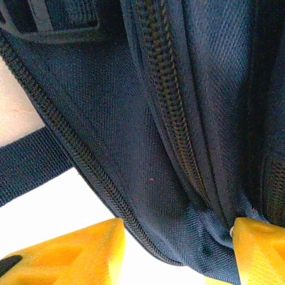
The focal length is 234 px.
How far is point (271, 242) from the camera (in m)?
0.070
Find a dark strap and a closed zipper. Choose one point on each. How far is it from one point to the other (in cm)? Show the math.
Dark strap: at (20, 169), depth: about 10.4 cm
Closed zipper: at (169, 118), depth: about 7.7 cm
Gap across the image: about 7.0 cm
Depth gap = 10.4 - 7.7 = 2.7 cm
Straight-line distance = sqrt(gap across the image^2 + depth gap^2) = sqrt(7.0^2 + 2.7^2) = 7.5 cm
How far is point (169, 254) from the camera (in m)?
0.112
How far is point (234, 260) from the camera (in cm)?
10.8
